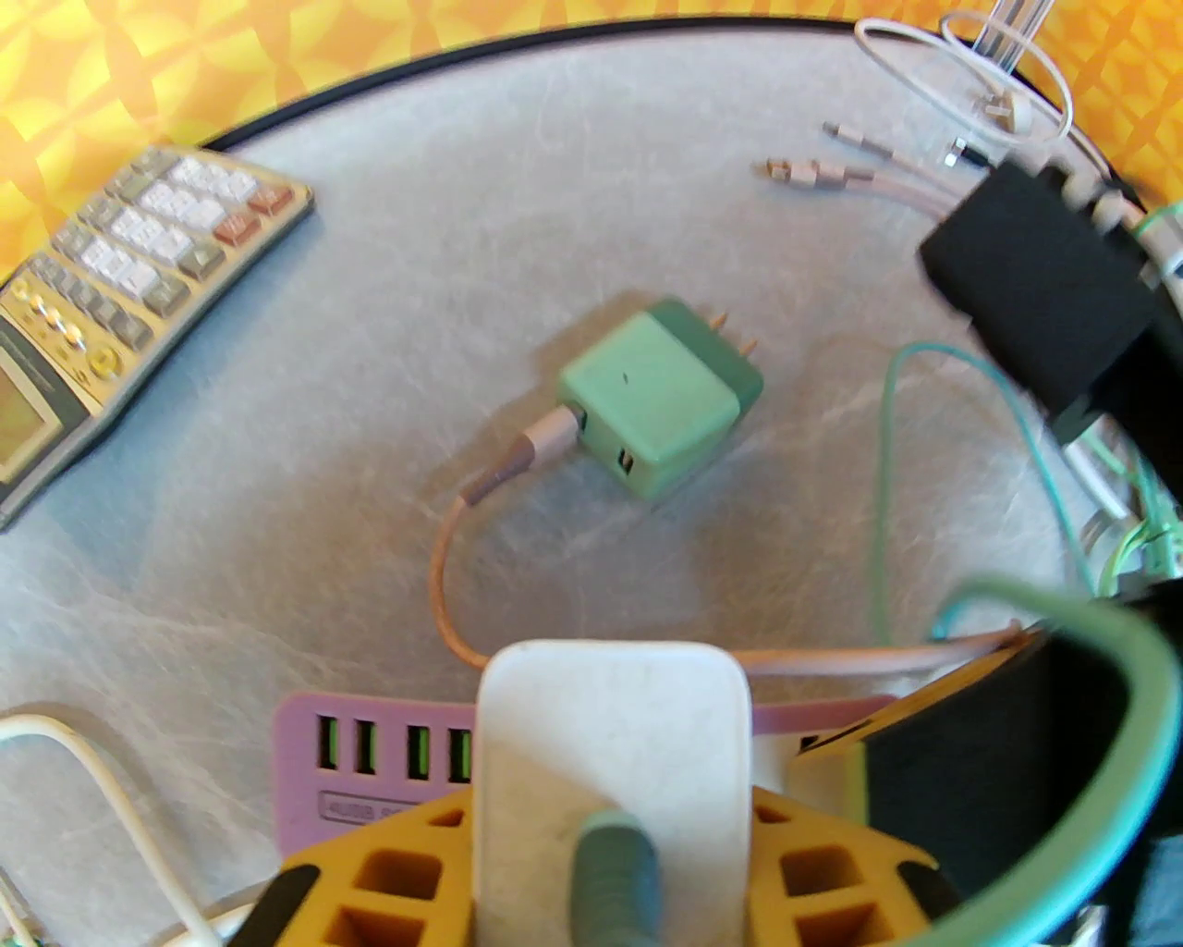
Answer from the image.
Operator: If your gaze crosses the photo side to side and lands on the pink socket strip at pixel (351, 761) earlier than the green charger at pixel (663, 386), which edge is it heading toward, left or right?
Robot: right
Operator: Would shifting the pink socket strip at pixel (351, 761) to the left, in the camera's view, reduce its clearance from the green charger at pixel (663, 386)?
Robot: no
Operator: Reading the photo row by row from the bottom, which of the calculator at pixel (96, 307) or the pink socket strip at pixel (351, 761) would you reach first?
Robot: the pink socket strip
